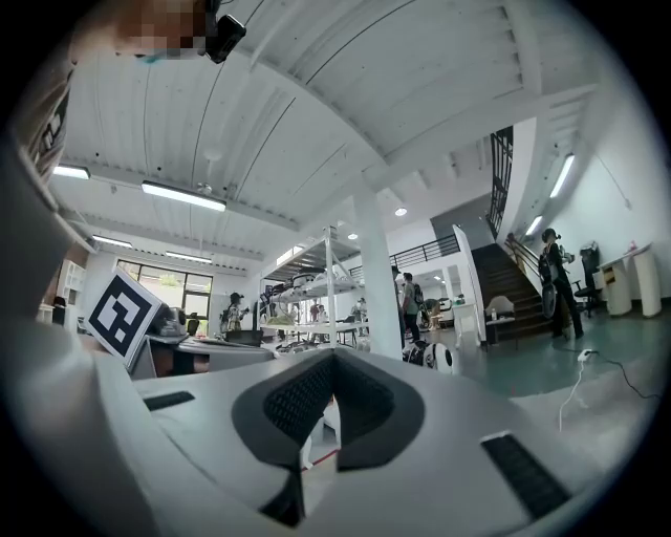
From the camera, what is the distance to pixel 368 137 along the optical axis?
4.352ft

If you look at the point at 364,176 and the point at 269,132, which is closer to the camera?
the point at 269,132

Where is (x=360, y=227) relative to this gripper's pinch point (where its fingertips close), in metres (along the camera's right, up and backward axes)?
(0.289, 0.496, -1.566)

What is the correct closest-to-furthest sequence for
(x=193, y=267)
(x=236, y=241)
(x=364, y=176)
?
(x=364, y=176) → (x=236, y=241) → (x=193, y=267)

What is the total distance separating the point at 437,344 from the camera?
1.308 metres

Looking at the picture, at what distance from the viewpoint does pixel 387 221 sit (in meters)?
6.937

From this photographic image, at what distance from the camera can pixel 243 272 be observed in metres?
4.917

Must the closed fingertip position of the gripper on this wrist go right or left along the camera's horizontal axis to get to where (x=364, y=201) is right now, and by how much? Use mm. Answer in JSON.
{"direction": "right", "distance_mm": 347}

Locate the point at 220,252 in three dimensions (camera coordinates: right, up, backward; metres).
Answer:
(-2.654, 0.363, -3.218)

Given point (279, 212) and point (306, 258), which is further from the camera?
point (279, 212)

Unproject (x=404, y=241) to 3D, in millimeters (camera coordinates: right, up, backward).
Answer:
(3108, 1157, -6618)

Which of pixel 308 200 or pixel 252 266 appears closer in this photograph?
pixel 308 200

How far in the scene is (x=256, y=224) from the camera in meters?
2.639

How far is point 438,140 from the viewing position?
1.141 metres

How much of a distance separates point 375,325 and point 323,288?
1.971 ft

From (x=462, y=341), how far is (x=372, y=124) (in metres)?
3.552

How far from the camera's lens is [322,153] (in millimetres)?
1486

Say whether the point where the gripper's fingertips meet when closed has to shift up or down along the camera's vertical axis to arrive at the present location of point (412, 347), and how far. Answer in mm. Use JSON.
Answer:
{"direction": "down", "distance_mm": 814}

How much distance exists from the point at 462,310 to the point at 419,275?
3960 millimetres

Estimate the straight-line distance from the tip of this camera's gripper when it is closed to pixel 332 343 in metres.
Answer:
1.126

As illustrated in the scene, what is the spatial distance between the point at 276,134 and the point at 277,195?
0.895m

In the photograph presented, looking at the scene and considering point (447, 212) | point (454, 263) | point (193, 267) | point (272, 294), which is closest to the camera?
point (272, 294)

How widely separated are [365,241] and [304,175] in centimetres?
111.4

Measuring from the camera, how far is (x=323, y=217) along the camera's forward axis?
2.262 m

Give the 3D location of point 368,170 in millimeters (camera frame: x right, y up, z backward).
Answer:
(411, 1168, -1694)

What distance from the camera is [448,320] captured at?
3.988 metres

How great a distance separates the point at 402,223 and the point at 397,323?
655.4 cm
